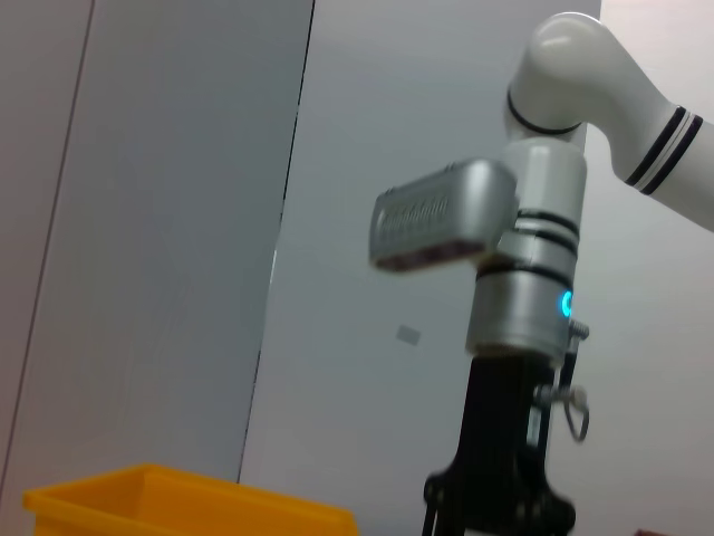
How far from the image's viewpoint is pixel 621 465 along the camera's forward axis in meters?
2.28

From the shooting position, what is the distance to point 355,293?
939 millimetres

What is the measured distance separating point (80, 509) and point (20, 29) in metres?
0.35

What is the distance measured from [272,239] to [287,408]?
23.3 centimetres

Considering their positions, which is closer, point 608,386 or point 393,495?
point 393,495

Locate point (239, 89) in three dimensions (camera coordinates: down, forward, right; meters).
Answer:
(-0.219, 0.822, -0.132)

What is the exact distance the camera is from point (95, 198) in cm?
60.2

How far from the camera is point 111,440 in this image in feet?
2.15

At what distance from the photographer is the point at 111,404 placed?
650 mm

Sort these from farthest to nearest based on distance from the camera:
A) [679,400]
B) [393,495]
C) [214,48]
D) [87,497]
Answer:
[679,400]
[393,495]
[214,48]
[87,497]

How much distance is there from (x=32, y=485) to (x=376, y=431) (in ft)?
1.51

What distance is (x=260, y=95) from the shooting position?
87.4 centimetres

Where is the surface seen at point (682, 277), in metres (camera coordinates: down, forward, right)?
(0.016, 1.800, 0.873)

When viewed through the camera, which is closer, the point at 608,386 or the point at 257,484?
the point at 257,484

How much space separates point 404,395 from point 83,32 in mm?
584

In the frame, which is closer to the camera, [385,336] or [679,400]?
[385,336]

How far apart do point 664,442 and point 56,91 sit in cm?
212.8

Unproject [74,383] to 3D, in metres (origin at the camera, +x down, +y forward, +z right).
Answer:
(0.098, 0.598, -0.240)

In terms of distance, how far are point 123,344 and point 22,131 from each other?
0.23 m

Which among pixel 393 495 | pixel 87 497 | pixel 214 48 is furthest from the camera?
pixel 393 495

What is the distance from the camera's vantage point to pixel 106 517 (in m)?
0.42

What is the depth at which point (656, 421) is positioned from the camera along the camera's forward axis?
6.696 ft

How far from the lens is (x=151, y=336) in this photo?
2.293 feet
